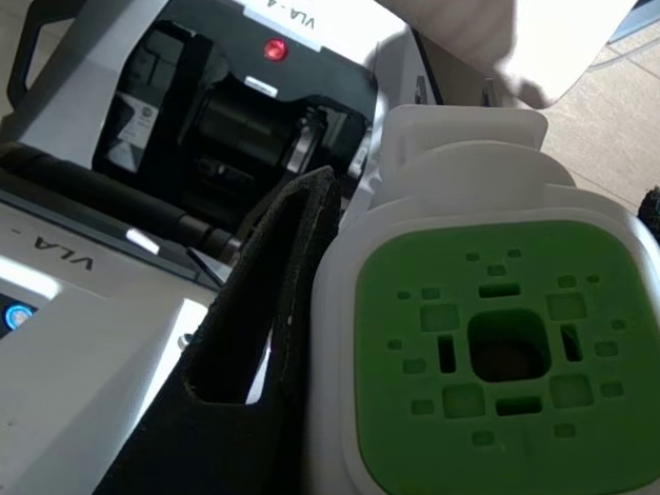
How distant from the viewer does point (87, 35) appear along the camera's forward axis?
2.951 feet

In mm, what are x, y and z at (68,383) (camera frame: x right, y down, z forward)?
(-100, 53, 284)

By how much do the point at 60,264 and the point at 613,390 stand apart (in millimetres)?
330

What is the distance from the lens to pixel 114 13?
88.0 cm

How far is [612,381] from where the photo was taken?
0.075 meters

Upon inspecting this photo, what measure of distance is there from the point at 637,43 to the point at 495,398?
1.114m

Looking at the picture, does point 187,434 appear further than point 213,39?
No

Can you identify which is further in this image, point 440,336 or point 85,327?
point 85,327

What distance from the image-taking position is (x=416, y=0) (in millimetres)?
326

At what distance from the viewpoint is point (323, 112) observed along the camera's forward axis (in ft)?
2.947

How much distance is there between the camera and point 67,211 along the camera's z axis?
412mm

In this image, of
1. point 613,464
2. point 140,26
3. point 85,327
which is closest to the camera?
point 613,464

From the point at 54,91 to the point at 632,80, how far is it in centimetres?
85.6

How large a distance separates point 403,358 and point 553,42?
28.3 centimetres

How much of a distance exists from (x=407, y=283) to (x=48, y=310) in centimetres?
27.2

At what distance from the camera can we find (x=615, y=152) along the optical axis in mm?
1098

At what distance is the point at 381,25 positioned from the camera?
0.838 m

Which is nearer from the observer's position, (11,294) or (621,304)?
(621,304)

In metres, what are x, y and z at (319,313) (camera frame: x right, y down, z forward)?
(-0.001, 0.009, 0.091)

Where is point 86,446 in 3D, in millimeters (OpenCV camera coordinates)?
(-93, 77, 285)

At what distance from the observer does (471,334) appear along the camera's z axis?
0.083 m

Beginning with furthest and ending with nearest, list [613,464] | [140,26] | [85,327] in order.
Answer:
[140,26], [85,327], [613,464]
